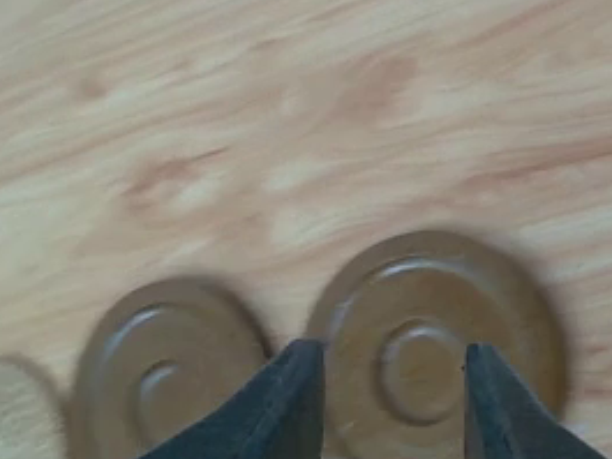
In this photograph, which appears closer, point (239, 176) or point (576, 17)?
point (576, 17)

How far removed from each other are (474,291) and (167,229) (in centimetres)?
16.0

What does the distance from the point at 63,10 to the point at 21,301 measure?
0.153 m

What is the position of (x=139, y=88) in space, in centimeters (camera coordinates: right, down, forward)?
(-7.9, -6.9, 45.4)

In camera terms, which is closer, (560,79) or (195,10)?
(560,79)

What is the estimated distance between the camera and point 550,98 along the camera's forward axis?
13.45 inches

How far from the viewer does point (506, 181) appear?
345 millimetres

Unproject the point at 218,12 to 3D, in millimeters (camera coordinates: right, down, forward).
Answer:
(-40, -103, 437)

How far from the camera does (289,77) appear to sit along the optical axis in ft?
1.340

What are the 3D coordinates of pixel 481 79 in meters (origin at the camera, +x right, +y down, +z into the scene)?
(0.071, -0.061, 0.358)

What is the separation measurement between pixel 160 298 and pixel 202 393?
4.7 centimetres

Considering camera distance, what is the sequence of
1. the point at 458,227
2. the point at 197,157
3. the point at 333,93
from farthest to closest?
the point at 197,157 > the point at 333,93 > the point at 458,227

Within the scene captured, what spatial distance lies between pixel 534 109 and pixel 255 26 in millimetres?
145

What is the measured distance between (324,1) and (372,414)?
184 millimetres

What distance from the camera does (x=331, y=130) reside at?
0.391 metres

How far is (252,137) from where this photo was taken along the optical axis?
1.354 ft

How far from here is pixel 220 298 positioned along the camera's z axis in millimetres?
393

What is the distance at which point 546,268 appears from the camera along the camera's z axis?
0.330 meters

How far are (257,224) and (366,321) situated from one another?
2.94 inches

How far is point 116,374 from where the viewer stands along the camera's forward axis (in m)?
0.416

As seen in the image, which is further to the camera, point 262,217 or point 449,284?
point 262,217

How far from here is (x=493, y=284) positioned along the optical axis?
32.9 cm

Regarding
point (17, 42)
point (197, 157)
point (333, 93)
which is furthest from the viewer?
point (17, 42)
